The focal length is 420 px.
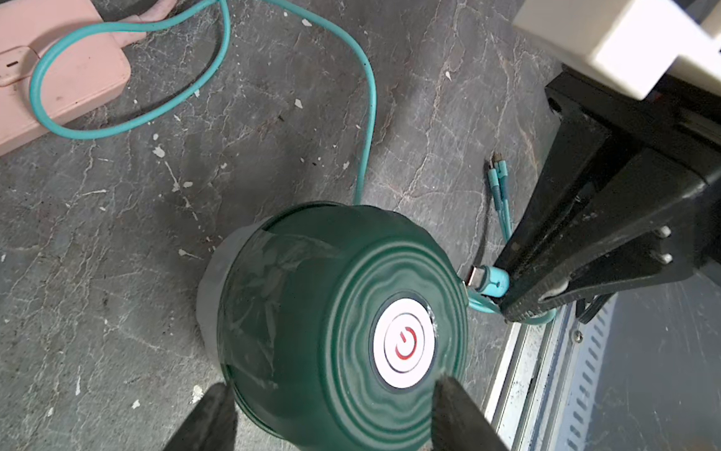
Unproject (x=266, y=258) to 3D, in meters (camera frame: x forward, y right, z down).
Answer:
(0.143, -0.033, 0.010)

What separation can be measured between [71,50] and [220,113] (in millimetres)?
75

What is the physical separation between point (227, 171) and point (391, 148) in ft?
0.383

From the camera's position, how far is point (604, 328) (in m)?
0.429

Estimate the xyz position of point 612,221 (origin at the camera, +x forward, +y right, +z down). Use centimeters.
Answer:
(15.0, 8.5, -0.2)

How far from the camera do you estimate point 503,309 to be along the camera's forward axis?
17.6cm

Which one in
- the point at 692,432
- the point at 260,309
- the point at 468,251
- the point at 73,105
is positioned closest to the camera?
the point at 260,309

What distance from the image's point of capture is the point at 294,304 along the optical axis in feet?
0.422

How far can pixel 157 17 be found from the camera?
0.188 metres

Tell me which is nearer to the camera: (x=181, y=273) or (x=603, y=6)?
(x=603, y=6)

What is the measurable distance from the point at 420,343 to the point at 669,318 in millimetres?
494

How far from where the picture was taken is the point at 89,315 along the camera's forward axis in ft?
0.600

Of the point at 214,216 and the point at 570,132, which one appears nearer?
the point at 570,132

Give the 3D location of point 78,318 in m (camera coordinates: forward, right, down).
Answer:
(0.180, -0.125, 0.038)

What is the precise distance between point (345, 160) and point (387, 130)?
0.135ft

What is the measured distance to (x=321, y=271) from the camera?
0.130 m

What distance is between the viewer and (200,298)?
0.206 m

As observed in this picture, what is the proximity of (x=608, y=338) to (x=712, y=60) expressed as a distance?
1.251ft

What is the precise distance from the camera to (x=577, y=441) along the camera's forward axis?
1.290 feet

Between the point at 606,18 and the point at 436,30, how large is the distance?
0.240m

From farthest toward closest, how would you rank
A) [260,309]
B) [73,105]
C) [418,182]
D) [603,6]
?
[418,182]
[73,105]
[260,309]
[603,6]

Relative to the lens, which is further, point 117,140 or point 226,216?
point 226,216

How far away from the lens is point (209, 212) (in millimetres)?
214
